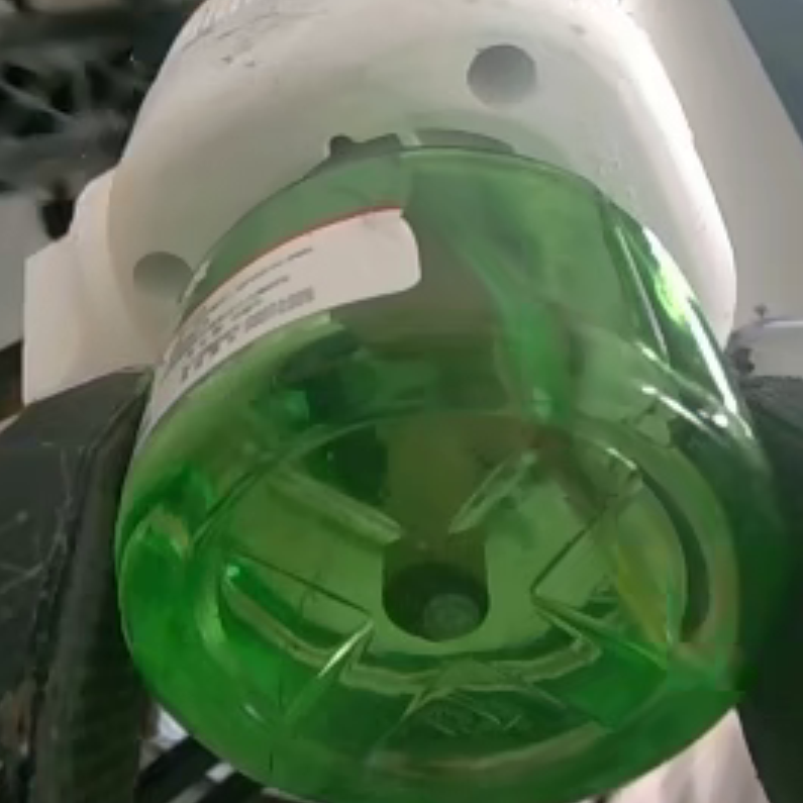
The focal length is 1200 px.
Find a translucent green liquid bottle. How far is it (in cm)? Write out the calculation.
Position in the image: (453, 543)
Edge pixels: (151, 407), (779, 578)
Span in pixels = √((779 - 151)² + (578 - 407)²) = 651 px
True span ≈ 4.2 cm
Depth = focal length · true span / span in pixels = 1200 · 4.2 / 651 = 7.7 cm
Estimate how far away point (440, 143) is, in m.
0.099
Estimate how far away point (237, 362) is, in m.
0.074
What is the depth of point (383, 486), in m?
0.075
